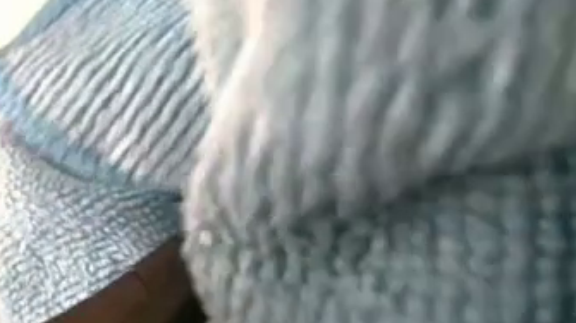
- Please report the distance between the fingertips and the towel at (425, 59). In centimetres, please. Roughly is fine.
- Approximately 6 cm
